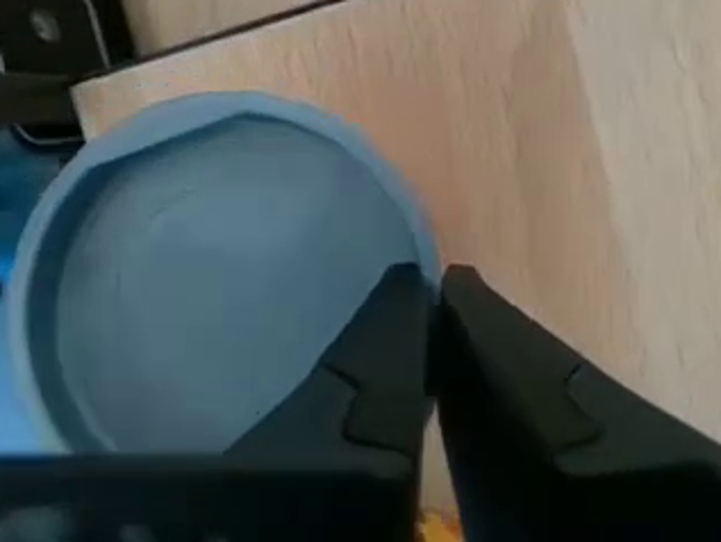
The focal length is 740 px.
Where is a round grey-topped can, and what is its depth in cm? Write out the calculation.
Pixel: (224, 224)
Opposite edges: (25, 400), (360, 134)
Size in the image = √((360 - 25)² + (400 - 134)²) = 428 px
Real size ≈ 6.7 cm
Distance from the camera = focal length × real size / size in the image = 740 × 6.7 / 428 = 11.6 cm
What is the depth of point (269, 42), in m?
0.16
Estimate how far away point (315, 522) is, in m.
0.03
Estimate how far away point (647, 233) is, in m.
0.15
